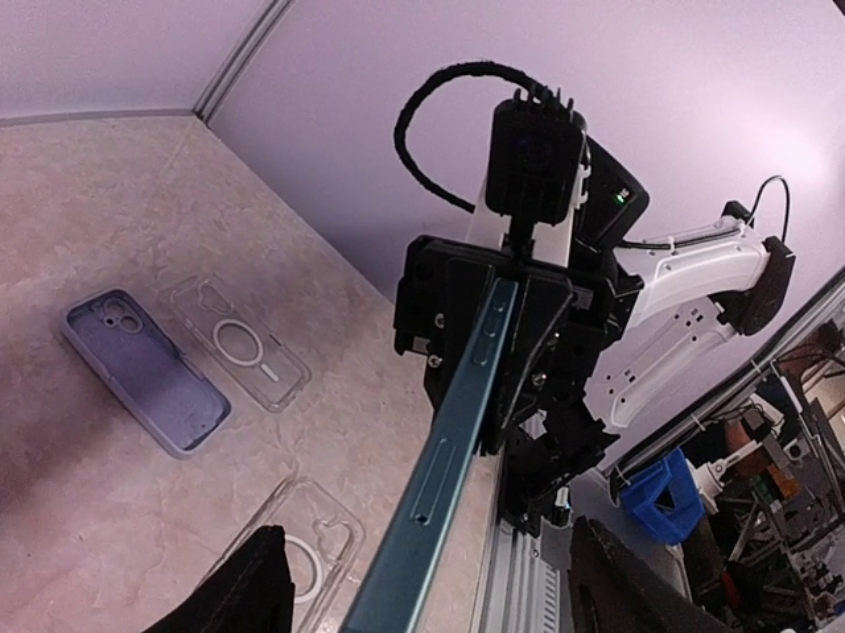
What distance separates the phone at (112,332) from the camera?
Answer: 31.5 centimeters
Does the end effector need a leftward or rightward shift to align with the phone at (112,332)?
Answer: left
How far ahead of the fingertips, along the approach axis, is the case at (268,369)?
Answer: 29.9 centimeters
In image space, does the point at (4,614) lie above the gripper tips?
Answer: no
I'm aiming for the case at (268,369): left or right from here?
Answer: left
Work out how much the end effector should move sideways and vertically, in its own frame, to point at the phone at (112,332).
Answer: left 24.8 centimeters and down 6.3 centimeters
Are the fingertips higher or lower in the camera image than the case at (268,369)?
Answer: lower
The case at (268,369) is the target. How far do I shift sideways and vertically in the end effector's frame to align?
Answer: left 14.7 centimeters and down 14.5 centimeters
